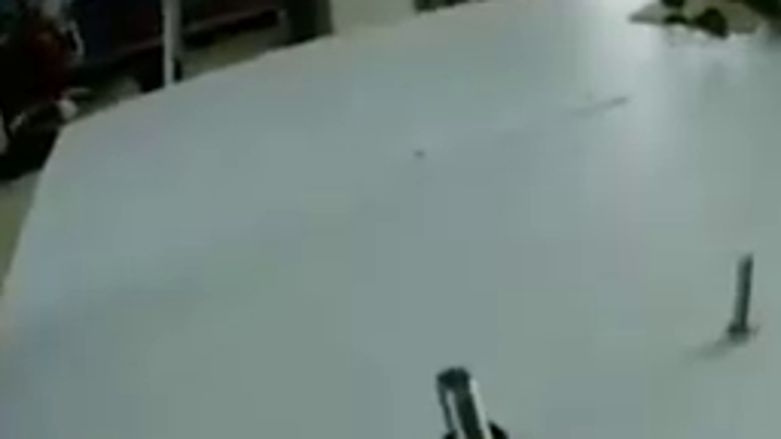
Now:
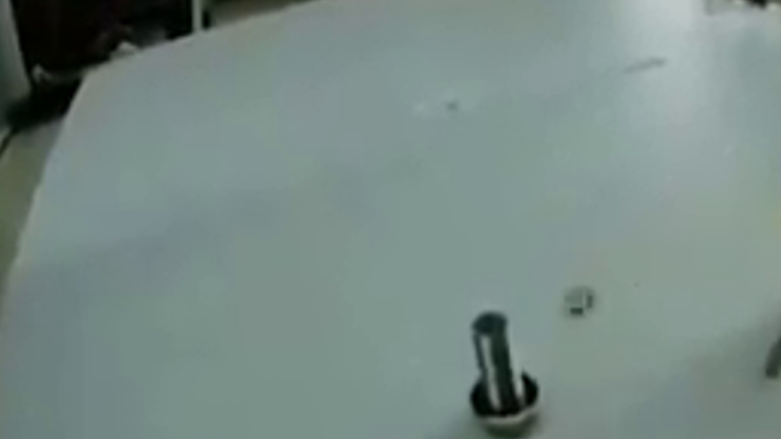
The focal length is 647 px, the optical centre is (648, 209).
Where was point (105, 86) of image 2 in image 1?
[81, 140]
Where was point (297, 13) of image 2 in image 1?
[266, 63]
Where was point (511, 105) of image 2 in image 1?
[478, 147]
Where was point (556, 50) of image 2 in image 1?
[521, 90]
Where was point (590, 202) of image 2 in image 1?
[559, 241]
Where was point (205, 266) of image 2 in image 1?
[184, 320]
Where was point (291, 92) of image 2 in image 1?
[262, 143]
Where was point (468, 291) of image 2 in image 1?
[441, 335]
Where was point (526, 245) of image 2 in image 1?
[497, 287]
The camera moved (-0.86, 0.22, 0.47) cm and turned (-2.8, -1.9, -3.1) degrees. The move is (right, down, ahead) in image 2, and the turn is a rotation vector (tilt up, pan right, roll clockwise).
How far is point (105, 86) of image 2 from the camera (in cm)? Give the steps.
Same point in image 1: (81, 140)
Lens distortion: too large to triangulate
Estimated depth ≈ 71.6 cm
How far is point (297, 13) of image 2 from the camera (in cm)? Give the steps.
Same point in image 1: (266, 63)
Lens distortion: too large to triangulate
Estimated depth ≈ 94.2 cm
